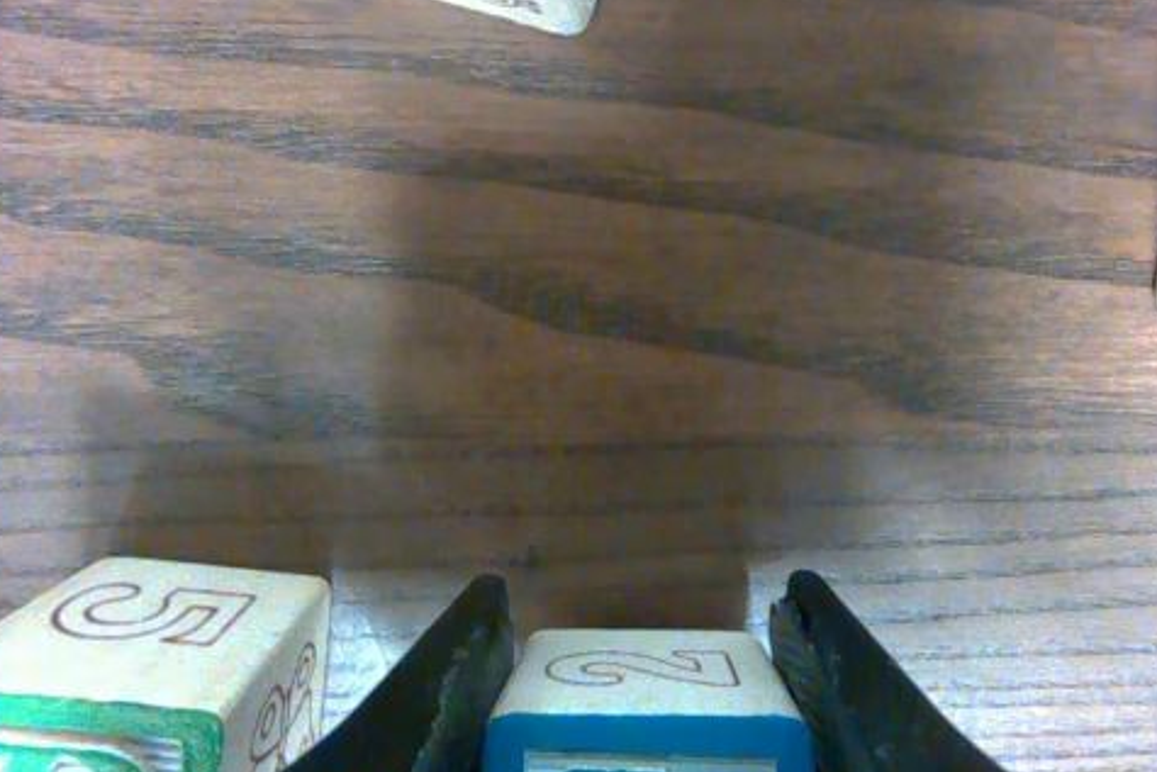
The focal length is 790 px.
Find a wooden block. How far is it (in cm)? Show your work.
Position in the image: (661, 705)
Opposite edges: (498, 706), (792, 706)
Size in pixels = 792 − 498 = 294 px
Physical size ≈ 2.8 cm
Distance = focal length × physical size ÷ size in pixels = 790 × 2.8 ÷ 294 = 7.5 cm
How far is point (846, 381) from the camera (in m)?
0.103
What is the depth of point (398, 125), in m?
0.097
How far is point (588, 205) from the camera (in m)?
0.099
